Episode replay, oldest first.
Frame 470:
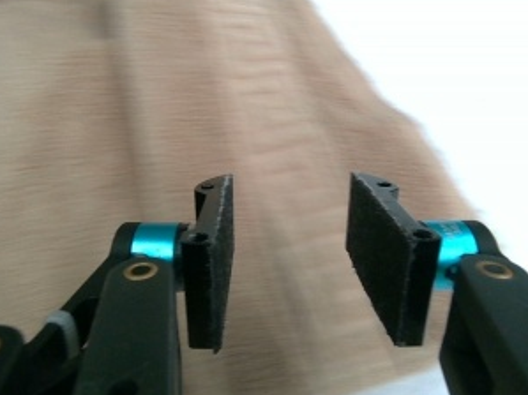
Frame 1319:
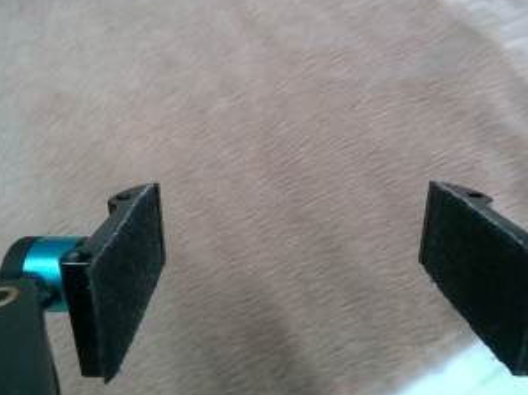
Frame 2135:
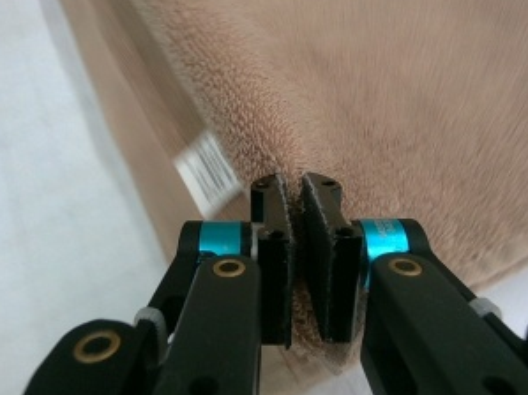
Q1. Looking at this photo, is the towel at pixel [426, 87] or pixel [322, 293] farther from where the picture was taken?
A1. towel at pixel [426, 87]

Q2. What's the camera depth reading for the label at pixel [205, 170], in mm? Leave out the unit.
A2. 142

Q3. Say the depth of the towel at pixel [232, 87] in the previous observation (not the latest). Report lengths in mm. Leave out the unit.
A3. 199

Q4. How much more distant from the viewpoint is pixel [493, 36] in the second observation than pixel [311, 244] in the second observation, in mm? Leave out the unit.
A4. 51

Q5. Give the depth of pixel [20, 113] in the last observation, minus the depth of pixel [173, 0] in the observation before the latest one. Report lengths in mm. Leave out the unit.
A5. -41

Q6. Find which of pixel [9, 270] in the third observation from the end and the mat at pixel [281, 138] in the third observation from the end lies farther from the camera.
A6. mat at pixel [281, 138] in the third observation from the end

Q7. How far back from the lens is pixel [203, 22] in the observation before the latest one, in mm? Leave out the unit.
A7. 225

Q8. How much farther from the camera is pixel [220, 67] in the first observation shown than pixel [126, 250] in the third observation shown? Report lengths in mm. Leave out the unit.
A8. 86

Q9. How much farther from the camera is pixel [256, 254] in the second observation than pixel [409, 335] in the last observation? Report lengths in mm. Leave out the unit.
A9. 98

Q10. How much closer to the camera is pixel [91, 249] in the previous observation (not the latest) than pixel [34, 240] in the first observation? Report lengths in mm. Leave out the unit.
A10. 107

